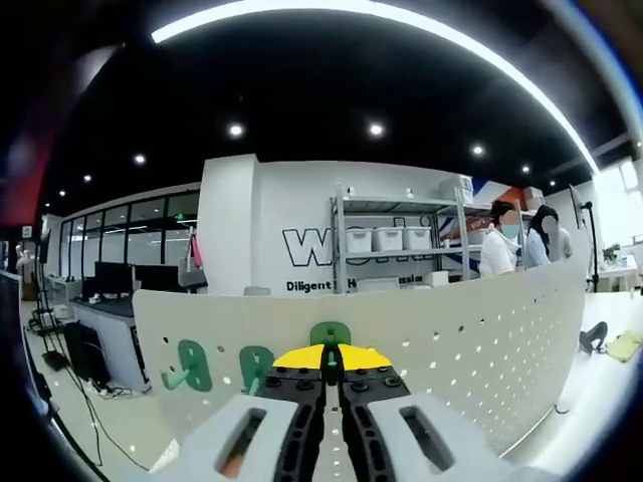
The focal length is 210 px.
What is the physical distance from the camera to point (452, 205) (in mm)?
2225

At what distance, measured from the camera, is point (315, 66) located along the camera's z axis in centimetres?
153.4

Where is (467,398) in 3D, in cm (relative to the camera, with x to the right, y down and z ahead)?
(13.5, 14.7, 13.0)

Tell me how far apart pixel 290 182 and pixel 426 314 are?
270.2cm

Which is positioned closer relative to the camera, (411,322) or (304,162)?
(411,322)

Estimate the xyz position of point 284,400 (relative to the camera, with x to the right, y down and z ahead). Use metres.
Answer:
(-0.014, 0.050, 0.055)

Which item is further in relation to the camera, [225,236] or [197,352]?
[225,236]

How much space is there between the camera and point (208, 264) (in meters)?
2.149

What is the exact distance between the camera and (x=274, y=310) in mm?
126

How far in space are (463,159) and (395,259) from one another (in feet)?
7.239

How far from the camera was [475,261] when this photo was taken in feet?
8.902

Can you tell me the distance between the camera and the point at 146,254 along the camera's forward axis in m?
2.704

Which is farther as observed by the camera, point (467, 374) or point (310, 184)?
point (310, 184)

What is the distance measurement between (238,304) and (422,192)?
125.39 inches

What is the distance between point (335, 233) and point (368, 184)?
84.8 cm

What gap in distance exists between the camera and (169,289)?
7.486ft

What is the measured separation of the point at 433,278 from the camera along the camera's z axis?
2.164 m
